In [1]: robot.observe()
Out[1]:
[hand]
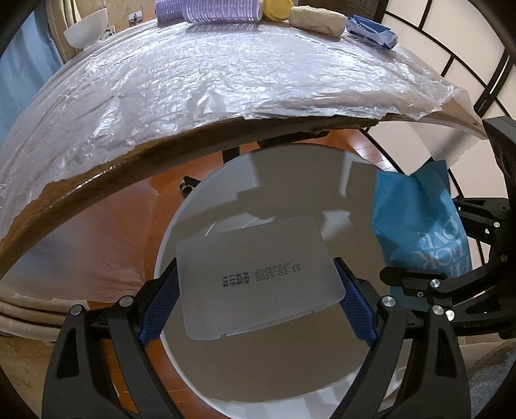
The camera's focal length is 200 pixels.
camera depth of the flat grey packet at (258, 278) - 9.5 cm
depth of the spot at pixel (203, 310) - 8.8 cm
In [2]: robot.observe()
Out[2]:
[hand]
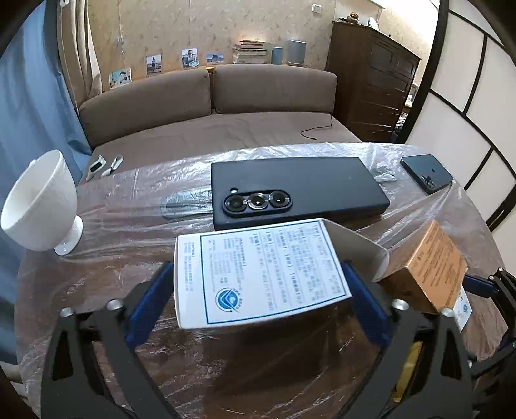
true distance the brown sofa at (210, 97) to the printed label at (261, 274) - 129.8 cm
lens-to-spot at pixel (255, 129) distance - 107.3 cm
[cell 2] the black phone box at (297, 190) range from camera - 14.5 cm
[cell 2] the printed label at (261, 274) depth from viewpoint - 7.7 cm
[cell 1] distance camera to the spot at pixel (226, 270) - 9.7 cm
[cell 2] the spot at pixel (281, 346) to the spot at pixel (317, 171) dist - 13.5 cm
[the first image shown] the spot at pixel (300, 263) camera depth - 9.9 cm
